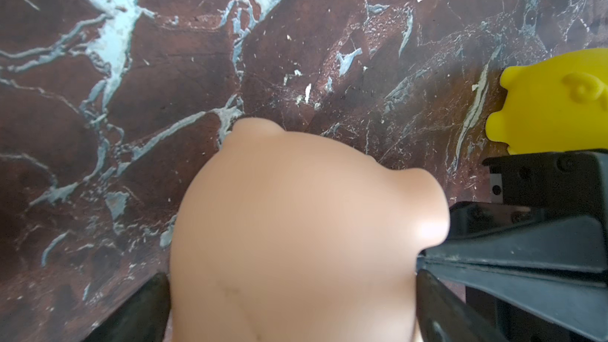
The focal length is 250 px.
Getting the fingertips onto the yellow piggy bank requires moving 215 millimetres right, 29 millimetres up and 117 millimetres forward.
